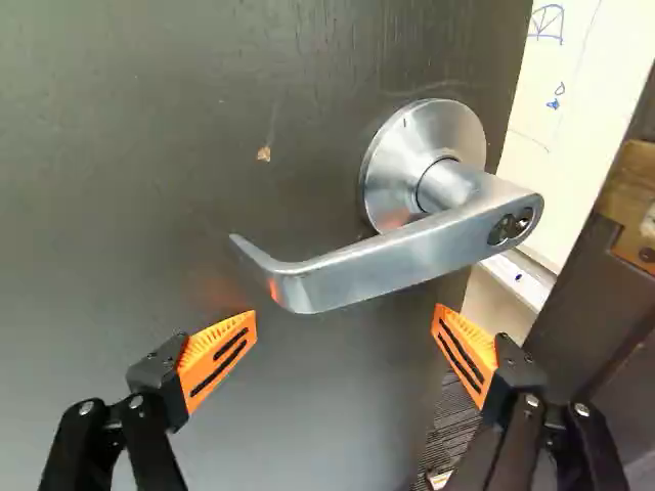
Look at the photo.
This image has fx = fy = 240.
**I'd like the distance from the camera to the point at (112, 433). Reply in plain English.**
The point at (112, 433) lies at roughly 95 mm from the camera.

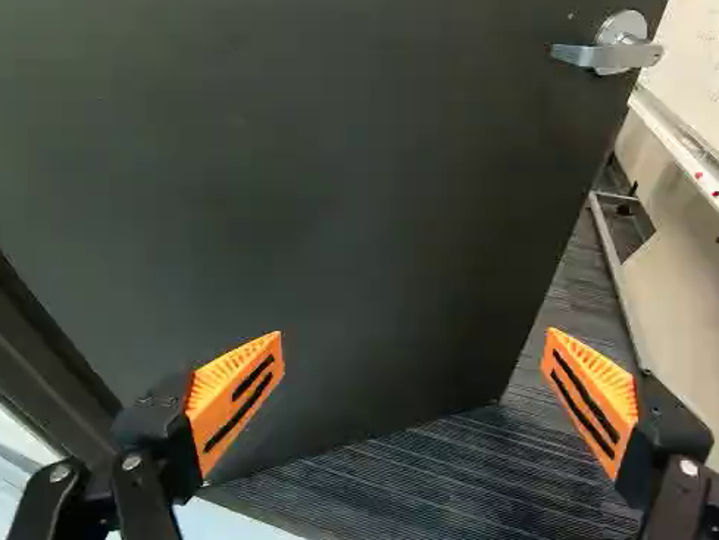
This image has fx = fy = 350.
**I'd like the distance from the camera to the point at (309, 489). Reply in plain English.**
The point at (309, 489) lies at roughly 941 mm from the camera.

